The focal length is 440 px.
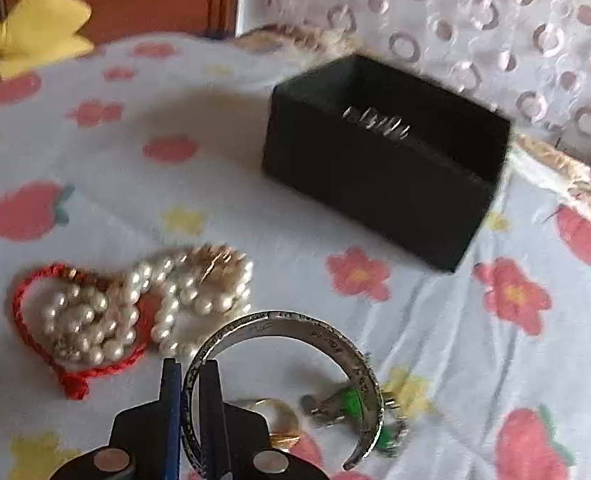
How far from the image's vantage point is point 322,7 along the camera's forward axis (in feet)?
6.569

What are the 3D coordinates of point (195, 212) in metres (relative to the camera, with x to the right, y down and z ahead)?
(-0.052, -0.015, 0.228)

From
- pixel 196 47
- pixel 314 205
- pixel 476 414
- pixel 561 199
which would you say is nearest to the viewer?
pixel 476 414

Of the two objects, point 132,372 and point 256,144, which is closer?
point 132,372

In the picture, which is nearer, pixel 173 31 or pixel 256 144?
pixel 256 144

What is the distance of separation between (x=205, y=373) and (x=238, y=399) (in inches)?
1.99

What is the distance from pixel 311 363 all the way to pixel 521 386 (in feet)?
0.353

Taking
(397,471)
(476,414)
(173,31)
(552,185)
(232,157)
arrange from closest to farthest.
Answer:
(397,471) → (476,414) → (232,157) → (552,185) → (173,31)

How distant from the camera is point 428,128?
0.312 meters

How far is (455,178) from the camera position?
201 millimetres

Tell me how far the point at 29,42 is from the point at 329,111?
0.598m

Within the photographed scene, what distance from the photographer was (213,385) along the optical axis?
10.5 cm

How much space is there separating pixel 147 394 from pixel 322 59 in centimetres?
118.6

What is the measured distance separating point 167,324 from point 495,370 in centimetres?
15.2

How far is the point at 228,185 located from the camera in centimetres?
25.1

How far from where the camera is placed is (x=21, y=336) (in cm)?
14.9

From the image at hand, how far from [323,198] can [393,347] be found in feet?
0.318

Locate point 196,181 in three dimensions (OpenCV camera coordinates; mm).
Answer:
(-56, -34, 249)

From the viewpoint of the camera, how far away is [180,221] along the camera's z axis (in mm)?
221

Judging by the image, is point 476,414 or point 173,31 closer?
point 476,414

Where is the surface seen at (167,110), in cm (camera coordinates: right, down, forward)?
(-9.2, -9.8, 31.1)

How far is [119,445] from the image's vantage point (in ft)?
0.261

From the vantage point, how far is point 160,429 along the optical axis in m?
0.085
